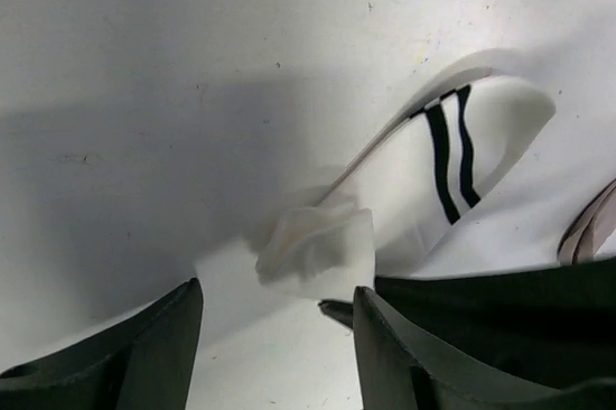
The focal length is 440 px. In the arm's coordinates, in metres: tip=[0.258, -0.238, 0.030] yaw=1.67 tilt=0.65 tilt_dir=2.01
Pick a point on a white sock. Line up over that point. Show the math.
White sock: at (448, 154)
Spot straight below the gripper: (268, 285)
Gap right in the picture ≈ 0.091 m
Gap up in the picture ≈ 0.022 m
Picture right, in the arm's axes = (cos(yaw), sin(yaw)) = (cos(1.67), sin(1.67)) = (-0.099, 0.995)
Picture up, in the arm's axes = (-sin(yaw), cos(yaw)) = (-0.995, -0.099)
Move = gap right × picture right + gap up × picture up = 0.091 × (-0.099, 0.995) + 0.022 × (-0.995, -0.099) = (-0.031, 0.088) m
New position = tip + move = (0.258, -0.238) + (-0.031, 0.088) = (0.227, -0.150) m
Distance to move = √((-0.031)² + 0.088²) = 0.093 m
Lined up to begin with (within 0.02 m)? 0.093 ≥ 0.02, so no
